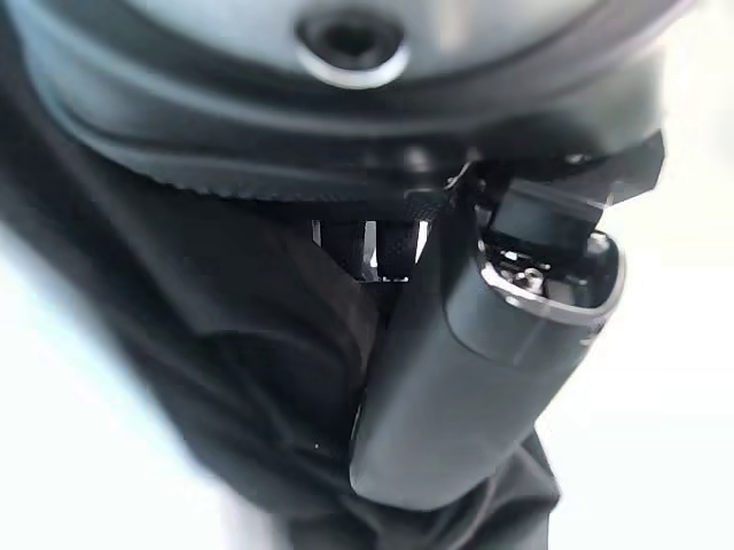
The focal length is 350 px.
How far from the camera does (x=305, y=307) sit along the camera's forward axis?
0.261 ft

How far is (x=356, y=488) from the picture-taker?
3.45 inches

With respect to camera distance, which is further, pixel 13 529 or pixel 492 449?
pixel 13 529

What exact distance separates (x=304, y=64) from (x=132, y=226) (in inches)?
1.82

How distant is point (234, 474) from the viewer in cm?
9.1

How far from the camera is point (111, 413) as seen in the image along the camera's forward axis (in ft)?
0.317

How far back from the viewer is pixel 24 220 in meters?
0.063

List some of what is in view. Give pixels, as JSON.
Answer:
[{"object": "dark cloth", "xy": [229, 377]}]

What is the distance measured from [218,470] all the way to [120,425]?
1.32 inches

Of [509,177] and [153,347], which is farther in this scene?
[153,347]

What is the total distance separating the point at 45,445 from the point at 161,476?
3.5cm

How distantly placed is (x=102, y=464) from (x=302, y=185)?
115mm

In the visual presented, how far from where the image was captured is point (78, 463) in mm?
108

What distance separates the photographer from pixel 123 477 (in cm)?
11.2

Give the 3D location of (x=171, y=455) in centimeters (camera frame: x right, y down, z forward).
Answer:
(-6.2, 4.9, 10.3)

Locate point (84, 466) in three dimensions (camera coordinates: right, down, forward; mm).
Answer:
(-94, 56, 109)

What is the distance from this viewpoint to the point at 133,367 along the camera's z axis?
0.082 meters
